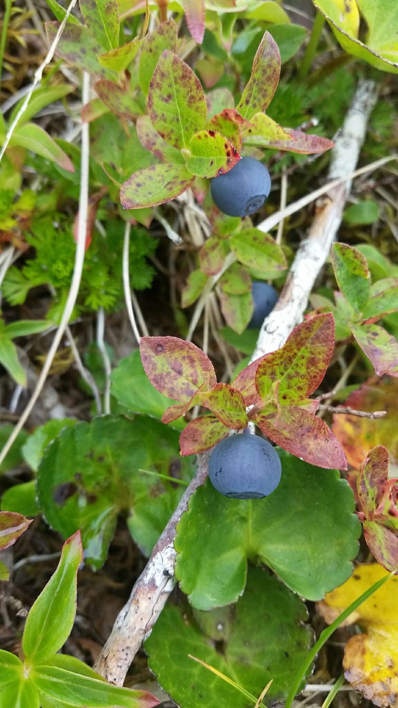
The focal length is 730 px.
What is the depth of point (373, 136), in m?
0.13
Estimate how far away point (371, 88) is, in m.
0.13
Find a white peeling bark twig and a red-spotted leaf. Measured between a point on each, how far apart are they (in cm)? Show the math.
White peeling bark twig: pixel (269, 341), depth ≈ 10.5 cm
Red-spotted leaf: pixel (176, 102), depth ≈ 9.0 cm
Offset across the image ≈ 3.2 cm
Depth offset = 10.5 − 9.0 = 1.5 cm
Distance = √(offset across the image² + depth offset²) = √(3.2² + 1.5²) = 3.5 cm
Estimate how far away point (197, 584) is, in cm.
9.2
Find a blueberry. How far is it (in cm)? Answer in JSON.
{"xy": [244, 467], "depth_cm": 8.3}
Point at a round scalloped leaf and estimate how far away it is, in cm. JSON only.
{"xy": [269, 536], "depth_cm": 9.7}
